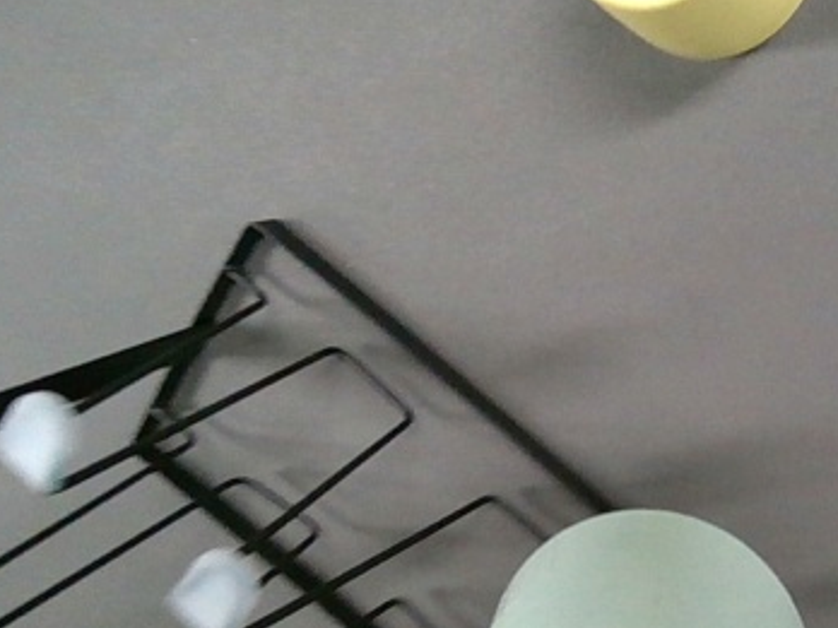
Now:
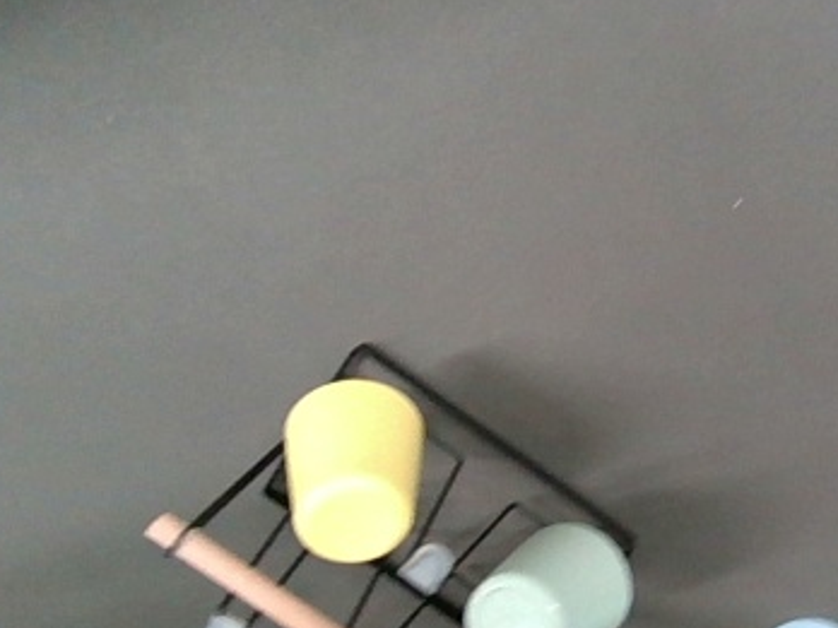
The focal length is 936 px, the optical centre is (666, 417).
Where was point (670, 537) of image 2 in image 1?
hidden
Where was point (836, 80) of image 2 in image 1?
out of view
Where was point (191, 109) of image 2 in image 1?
out of view
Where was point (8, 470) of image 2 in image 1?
out of view
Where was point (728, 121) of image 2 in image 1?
out of view
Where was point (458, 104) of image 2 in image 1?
out of view
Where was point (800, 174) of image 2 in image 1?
out of view
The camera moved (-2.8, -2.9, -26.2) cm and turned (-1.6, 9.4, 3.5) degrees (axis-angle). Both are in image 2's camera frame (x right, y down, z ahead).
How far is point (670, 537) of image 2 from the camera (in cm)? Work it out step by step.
In image 1: hidden, so can't triangulate
Depth ≈ 64.5 cm
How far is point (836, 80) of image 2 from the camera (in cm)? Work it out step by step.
In image 1: out of view, so can't triangulate
Depth ≈ 53.6 cm
